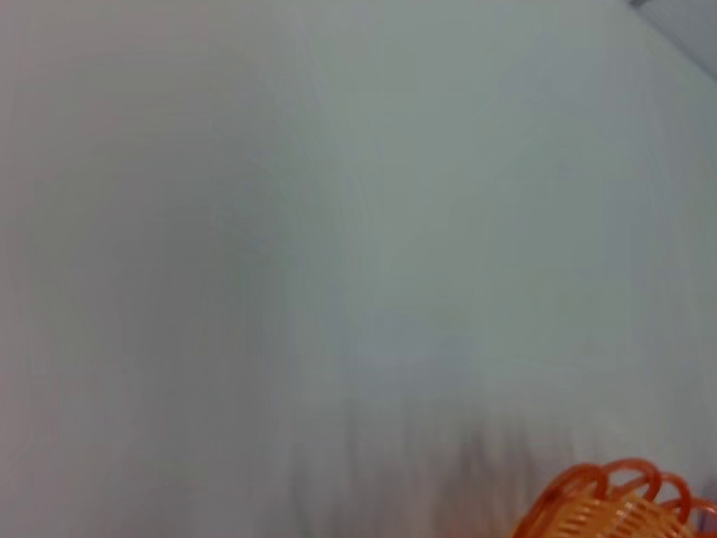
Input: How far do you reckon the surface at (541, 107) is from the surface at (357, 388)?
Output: 19.0 cm
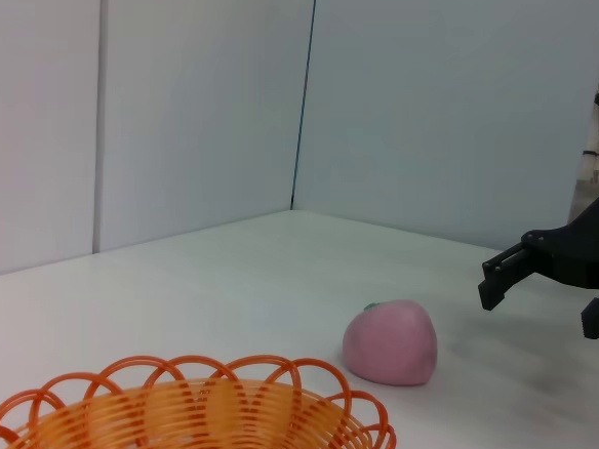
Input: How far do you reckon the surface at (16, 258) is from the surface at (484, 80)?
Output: 54.5 cm
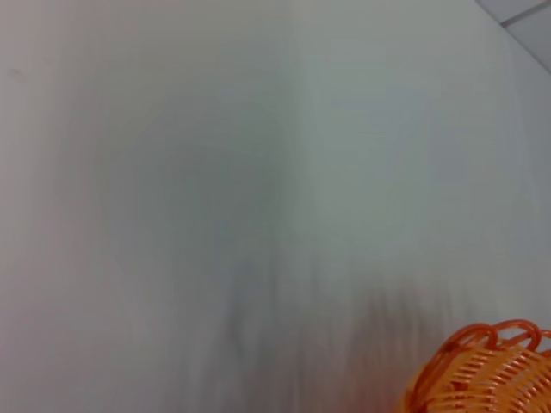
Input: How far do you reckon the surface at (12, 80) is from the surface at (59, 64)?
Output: 1.6 cm
